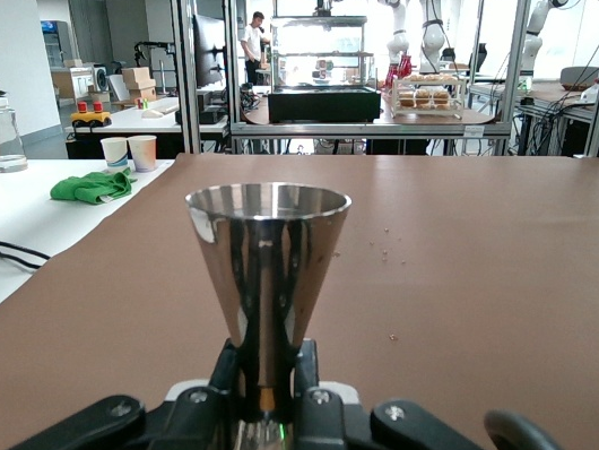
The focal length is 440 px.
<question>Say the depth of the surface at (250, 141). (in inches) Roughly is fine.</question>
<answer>74 inches</answer>
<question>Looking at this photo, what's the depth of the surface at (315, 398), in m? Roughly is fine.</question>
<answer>0.12 meters</answer>
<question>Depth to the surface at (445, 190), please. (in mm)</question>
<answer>959 millimeters</answer>
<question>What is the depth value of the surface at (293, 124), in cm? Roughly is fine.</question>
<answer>184 centimeters</answer>
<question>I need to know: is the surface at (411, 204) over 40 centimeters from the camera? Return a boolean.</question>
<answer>True</answer>
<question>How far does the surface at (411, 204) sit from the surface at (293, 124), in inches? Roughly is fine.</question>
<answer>42 inches</answer>
